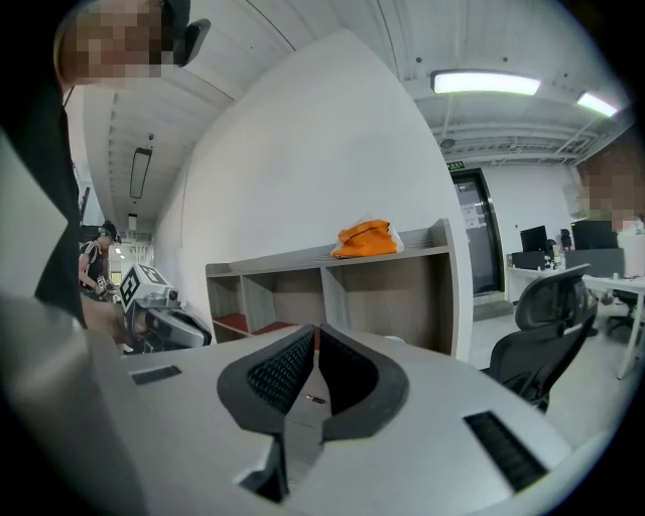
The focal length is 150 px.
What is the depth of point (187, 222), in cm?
111.7
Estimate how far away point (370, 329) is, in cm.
40.6
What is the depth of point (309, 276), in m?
0.503
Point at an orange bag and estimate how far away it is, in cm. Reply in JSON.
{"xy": [369, 240], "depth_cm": 33.7}
